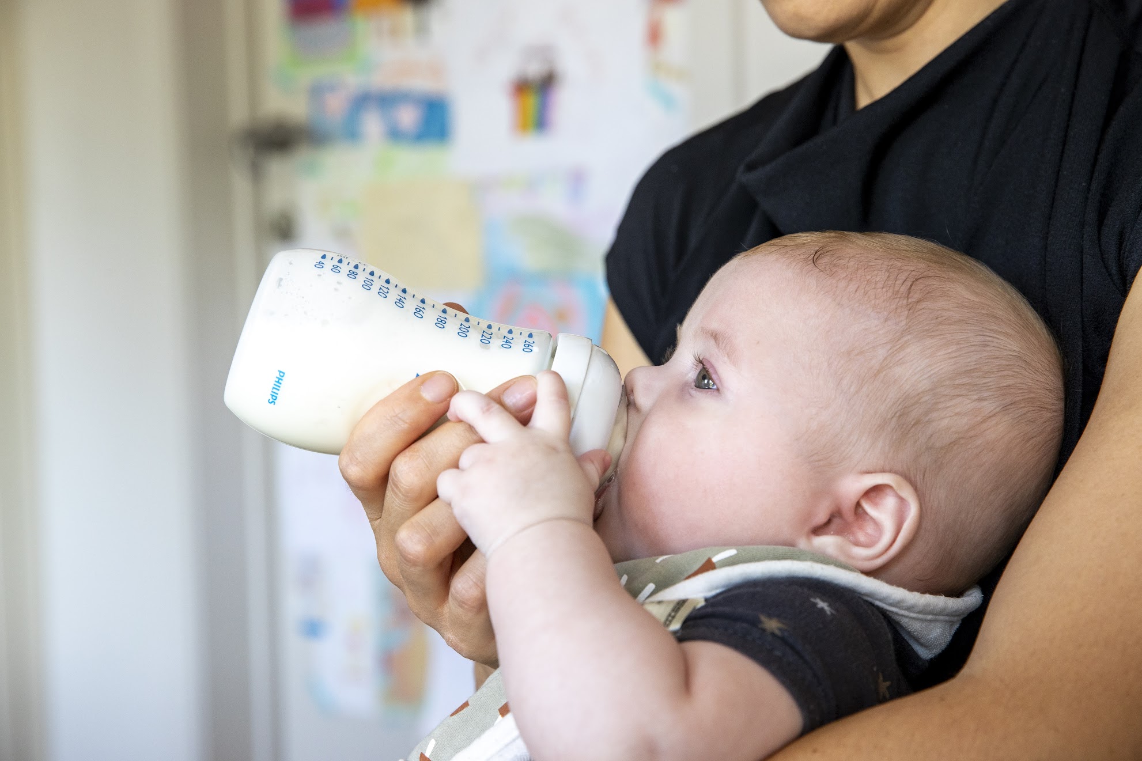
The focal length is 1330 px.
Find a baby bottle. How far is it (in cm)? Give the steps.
Pixel: (388, 345)
Opposite edges: (241, 339), (621, 379)
Span in the image = sqrt((621 - 241)^2 + (379 - 339)^2) = 382 px
Physical span: about 13.5 cm
Distance from the camera = focal length * physical span / span in the image = 1330 * 13.5 / 382 = 47.0 cm
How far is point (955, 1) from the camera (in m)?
0.578
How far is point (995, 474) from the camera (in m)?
0.480
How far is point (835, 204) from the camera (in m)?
0.565
